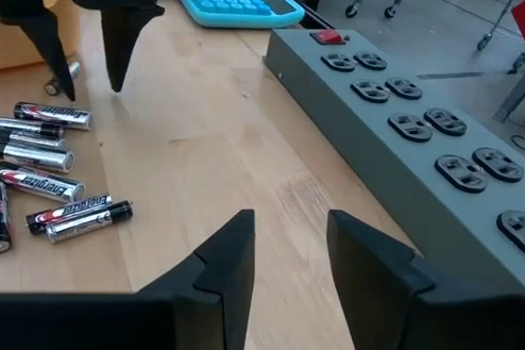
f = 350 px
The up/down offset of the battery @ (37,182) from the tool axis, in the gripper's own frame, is 24mm down.
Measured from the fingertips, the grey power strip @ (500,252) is 137mm away.
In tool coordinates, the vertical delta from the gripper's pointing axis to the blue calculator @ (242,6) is 87mm up.
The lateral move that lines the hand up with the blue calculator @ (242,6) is 33mm to the left.
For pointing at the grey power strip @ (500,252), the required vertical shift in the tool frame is down.
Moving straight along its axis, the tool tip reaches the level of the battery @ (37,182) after 84mm.
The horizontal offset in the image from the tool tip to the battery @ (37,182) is 139mm to the left.
